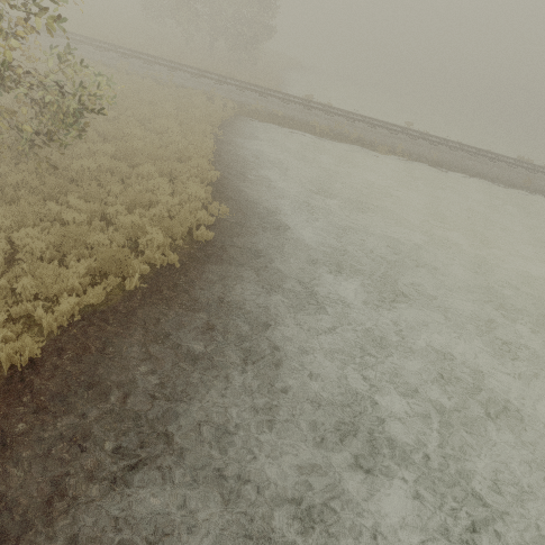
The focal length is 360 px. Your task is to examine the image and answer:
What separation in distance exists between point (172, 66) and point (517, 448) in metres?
23.2

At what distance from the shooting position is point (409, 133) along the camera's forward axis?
73.8 feet

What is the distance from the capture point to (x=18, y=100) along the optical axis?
7.43 metres

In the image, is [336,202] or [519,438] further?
[336,202]

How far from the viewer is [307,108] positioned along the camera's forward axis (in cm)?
2149

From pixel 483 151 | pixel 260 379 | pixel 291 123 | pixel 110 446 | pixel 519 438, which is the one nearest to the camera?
pixel 110 446

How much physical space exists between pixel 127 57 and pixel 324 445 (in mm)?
22726

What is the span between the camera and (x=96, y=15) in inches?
1246

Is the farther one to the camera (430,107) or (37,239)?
(430,107)

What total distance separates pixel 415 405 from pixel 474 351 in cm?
299

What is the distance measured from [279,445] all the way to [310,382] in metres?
1.42

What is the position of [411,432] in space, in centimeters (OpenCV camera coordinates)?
(256, 291, 684)

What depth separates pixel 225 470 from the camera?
213 inches

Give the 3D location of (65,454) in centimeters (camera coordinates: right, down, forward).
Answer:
(-277, 242, 496)

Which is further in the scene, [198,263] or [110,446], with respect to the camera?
[198,263]

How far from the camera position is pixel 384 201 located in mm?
15639

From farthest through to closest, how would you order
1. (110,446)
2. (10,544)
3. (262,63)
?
(262,63)
(110,446)
(10,544)

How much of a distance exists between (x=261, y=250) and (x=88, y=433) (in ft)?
19.5

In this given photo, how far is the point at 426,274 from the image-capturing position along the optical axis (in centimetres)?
1152

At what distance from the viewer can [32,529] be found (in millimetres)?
4308

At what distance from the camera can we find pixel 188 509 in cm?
492

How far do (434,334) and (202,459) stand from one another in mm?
6483

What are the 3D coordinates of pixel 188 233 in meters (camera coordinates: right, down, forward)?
(-2.25, -1.07, 9.50)
